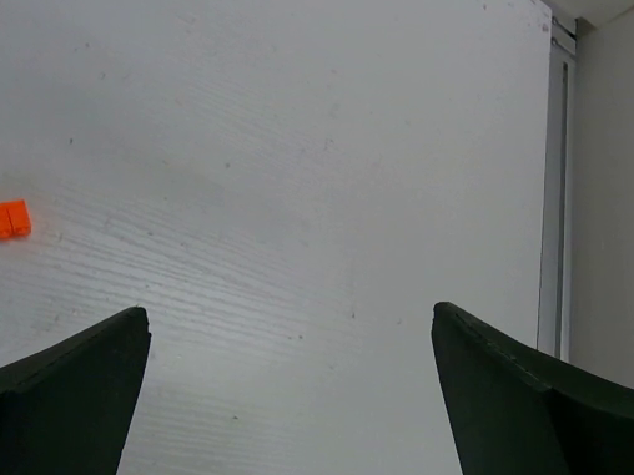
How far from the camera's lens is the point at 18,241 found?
0.771 feet

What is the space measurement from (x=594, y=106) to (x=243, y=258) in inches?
17.83

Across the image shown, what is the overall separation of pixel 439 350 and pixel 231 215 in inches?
7.17

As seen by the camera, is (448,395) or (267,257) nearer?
(448,395)

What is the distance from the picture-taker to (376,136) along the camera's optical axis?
36.5 centimetres

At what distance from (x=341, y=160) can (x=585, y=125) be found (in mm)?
341

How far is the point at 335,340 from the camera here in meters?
0.309

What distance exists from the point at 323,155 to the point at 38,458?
0.903 feet

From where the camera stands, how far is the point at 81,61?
27.0 centimetres

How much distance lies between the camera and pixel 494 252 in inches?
15.80

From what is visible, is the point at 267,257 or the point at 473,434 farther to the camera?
the point at 267,257

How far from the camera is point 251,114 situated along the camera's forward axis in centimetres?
31.7

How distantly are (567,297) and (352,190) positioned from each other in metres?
0.255

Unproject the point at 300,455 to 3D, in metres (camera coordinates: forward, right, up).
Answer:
(0.281, -0.010, -0.126)

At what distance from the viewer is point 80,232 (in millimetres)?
250

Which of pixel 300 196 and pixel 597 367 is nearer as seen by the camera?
pixel 300 196

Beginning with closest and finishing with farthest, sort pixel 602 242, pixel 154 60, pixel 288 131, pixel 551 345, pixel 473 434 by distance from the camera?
pixel 473 434, pixel 154 60, pixel 288 131, pixel 551 345, pixel 602 242

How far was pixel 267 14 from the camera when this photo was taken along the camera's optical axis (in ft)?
1.120

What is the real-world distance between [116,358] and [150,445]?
0.146m

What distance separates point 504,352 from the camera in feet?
0.332

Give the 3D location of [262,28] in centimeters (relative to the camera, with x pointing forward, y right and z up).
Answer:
(33.7, -3.7, 14.2)

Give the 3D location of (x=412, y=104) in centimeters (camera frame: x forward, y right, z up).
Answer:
(39.2, 7.5, 10.5)

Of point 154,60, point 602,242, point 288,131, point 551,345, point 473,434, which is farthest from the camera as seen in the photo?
point 602,242
